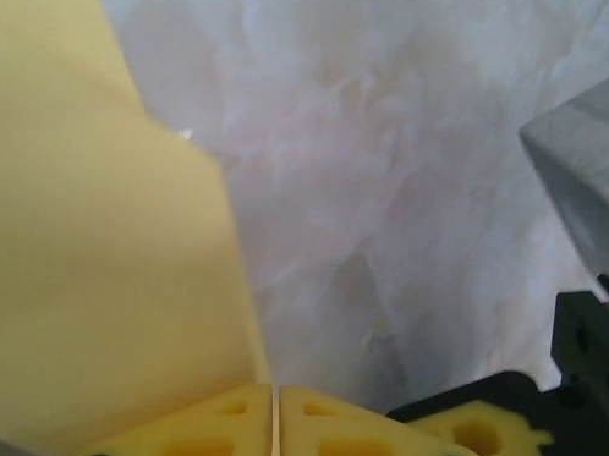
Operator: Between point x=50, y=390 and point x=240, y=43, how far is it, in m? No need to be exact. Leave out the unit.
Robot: 0.07
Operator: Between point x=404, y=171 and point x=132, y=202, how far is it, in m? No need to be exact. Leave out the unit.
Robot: 0.08
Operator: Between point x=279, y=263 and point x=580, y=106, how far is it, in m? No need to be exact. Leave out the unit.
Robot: 0.06
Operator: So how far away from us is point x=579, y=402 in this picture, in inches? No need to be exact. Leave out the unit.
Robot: 4
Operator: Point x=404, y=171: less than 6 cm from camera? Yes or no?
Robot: no
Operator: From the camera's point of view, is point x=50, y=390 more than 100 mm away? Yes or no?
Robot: no
